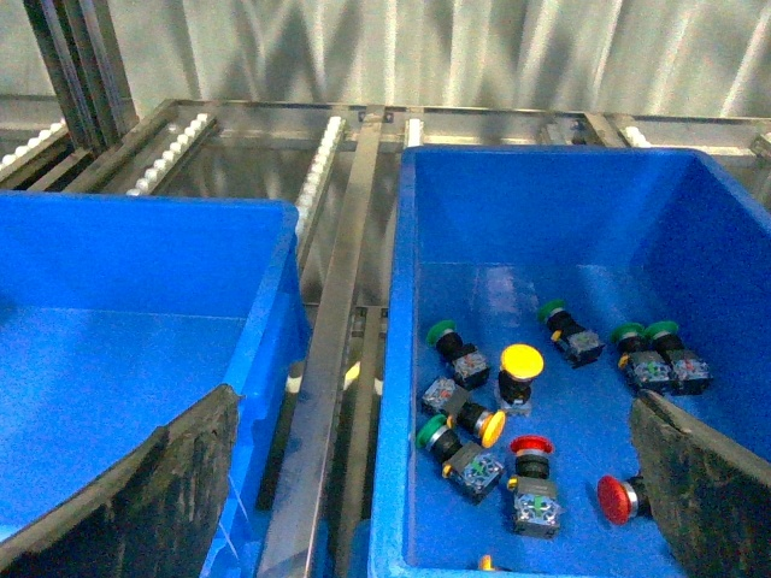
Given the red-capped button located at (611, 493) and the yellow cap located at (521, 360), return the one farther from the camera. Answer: My answer is the yellow cap.
